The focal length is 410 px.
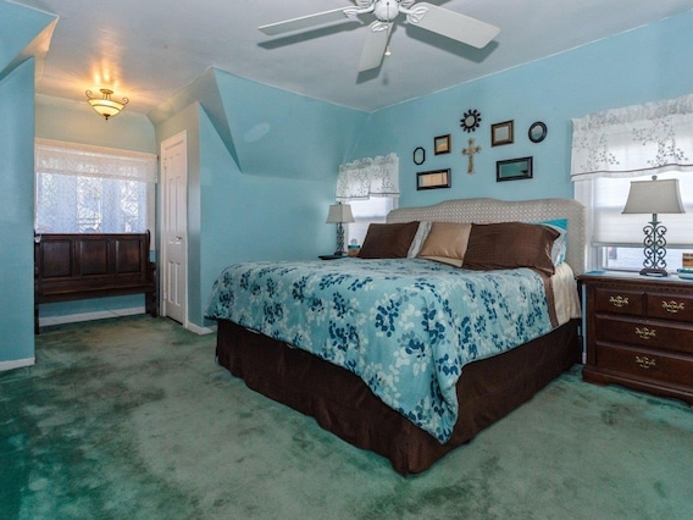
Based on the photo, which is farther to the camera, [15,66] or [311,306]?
[15,66]

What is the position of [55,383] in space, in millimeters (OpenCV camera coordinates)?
(-1965, 838, 2783)

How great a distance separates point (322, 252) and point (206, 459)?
11.5 feet

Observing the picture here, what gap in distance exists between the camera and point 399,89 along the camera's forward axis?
4.09 metres

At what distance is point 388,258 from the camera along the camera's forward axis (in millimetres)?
3651

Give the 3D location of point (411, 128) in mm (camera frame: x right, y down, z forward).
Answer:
(711, -1423, 4384)

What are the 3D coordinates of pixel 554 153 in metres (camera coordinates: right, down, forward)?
(1.71, -0.88, 3.30)

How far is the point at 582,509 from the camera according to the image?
1465 millimetres

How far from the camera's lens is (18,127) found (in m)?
3.15

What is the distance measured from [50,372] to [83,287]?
1.69 m

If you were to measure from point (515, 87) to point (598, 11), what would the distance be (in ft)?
2.99

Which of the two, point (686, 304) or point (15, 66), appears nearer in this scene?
point (686, 304)

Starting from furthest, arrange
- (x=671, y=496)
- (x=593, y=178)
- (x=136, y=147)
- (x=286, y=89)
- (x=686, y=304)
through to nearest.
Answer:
(x=136, y=147) → (x=286, y=89) → (x=593, y=178) → (x=686, y=304) → (x=671, y=496)

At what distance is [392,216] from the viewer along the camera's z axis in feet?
14.9

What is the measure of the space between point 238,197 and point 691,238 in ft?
12.8

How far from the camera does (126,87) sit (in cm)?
407

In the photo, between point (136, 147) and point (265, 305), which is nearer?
point (265, 305)

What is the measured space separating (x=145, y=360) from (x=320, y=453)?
2.04m

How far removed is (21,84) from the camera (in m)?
3.14

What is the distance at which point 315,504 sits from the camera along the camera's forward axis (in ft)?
5.02

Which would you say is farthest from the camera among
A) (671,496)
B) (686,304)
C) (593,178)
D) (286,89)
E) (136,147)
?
(136,147)

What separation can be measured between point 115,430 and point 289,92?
3340 mm

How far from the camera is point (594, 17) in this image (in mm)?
2693
